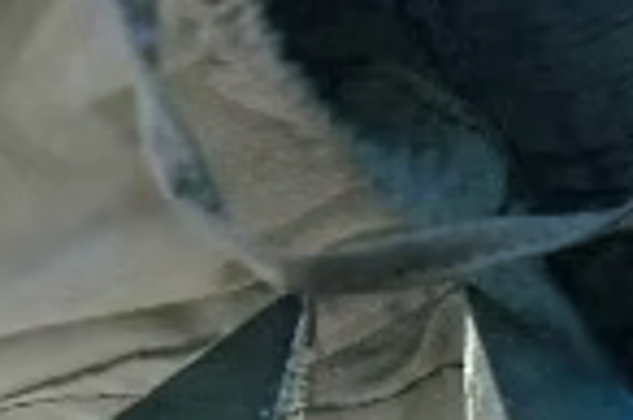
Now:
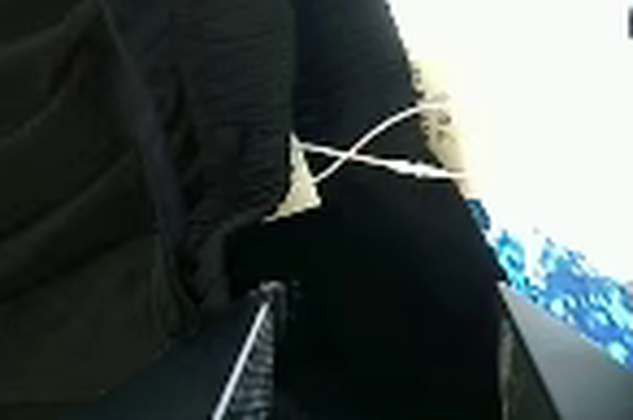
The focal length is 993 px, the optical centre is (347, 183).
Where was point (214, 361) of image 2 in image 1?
on the gripper
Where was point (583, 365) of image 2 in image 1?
on the gripper
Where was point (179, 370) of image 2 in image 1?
on the gripper
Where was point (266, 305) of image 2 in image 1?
on the gripper
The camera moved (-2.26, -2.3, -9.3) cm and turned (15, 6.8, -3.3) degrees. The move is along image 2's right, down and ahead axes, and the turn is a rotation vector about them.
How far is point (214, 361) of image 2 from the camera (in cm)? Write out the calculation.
Same point in image 1: it moves with the camera, so can't triangulate
Estimated depth ~ 13.3 cm
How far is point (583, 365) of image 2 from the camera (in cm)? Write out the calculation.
Same point in image 1: it moves with the camera, so can't triangulate
Estimated depth ~ 13.3 cm
